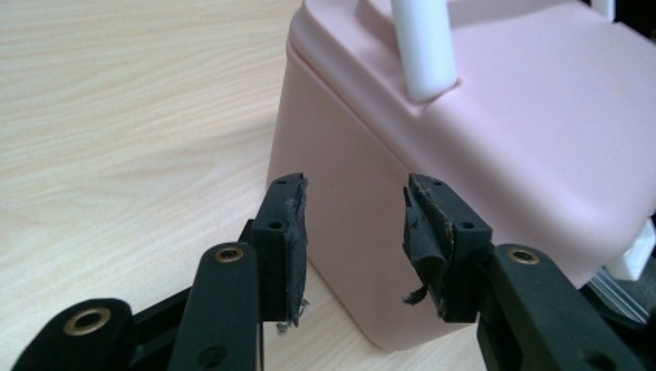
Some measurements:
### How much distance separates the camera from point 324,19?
133 millimetres

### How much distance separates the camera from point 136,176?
231 millimetres

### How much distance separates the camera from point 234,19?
381 millimetres

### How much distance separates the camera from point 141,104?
270 millimetres

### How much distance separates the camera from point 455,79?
116 millimetres

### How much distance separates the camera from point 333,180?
164 millimetres

